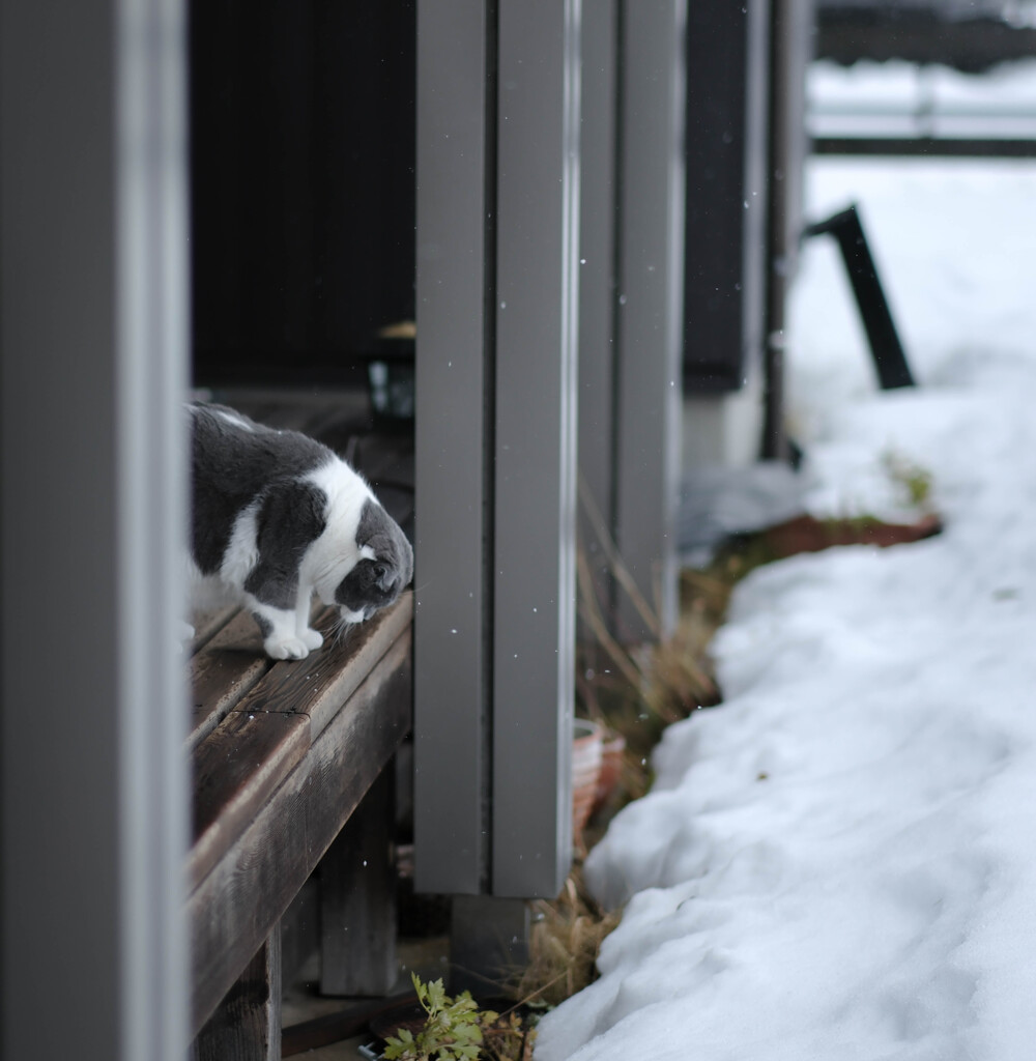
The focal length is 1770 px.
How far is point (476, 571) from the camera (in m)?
2.722
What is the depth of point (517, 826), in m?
2.797
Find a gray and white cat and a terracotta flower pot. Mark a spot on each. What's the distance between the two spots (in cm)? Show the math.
Gray and white cat: pixel (285, 529), depth ≈ 242.1 cm
Terracotta flower pot: pixel (584, 772), depth ≈ 319.1 cm
Offset in the image plane ≈ 62.0 cm
Depth offset = 319.1 − 242.1 = 77.0 cm
Straight-line distance = √(offset in the image plane² + depth offset²) = √(62.0² + 77.0²) = 98.9 cm
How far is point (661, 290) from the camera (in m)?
3.970
